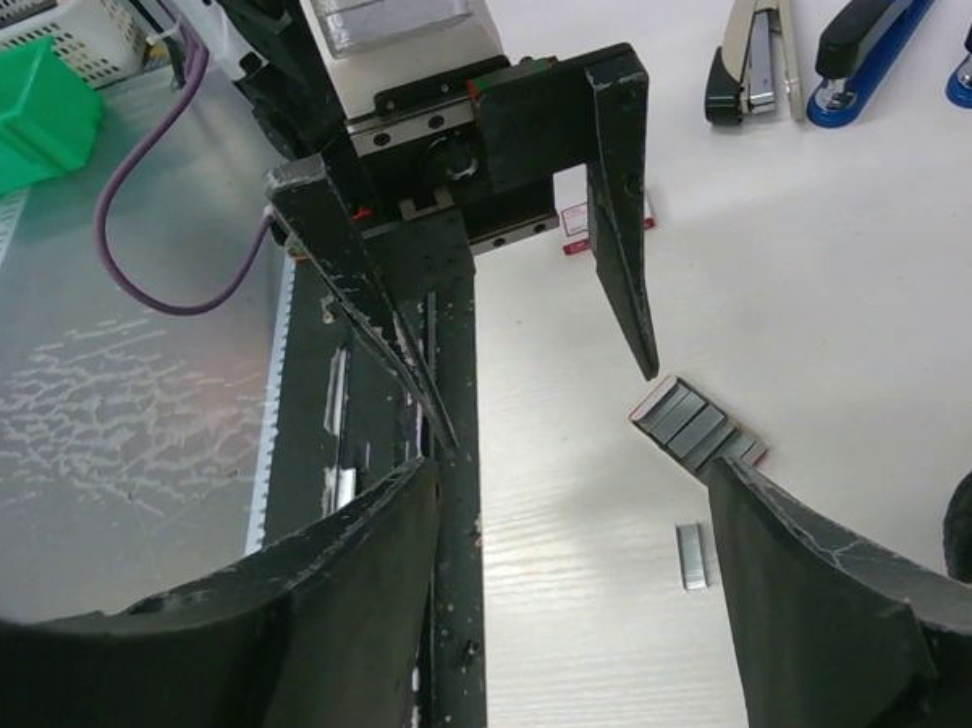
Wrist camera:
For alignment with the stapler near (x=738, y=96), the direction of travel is right.
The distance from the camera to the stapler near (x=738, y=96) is 50.2 centimeters.
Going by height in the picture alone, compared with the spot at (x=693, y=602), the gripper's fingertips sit higher.
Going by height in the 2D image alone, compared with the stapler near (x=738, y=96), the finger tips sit lower.
